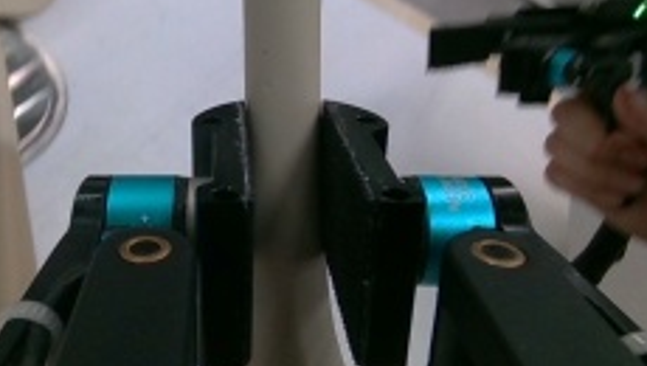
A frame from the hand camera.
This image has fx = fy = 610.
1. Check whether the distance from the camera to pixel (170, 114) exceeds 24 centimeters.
yes
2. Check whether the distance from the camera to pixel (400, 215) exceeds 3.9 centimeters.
yes
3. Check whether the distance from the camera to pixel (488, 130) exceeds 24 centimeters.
yes
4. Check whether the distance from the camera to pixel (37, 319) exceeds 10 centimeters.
no
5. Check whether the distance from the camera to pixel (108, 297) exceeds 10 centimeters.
no
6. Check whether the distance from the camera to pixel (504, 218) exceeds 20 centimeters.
no
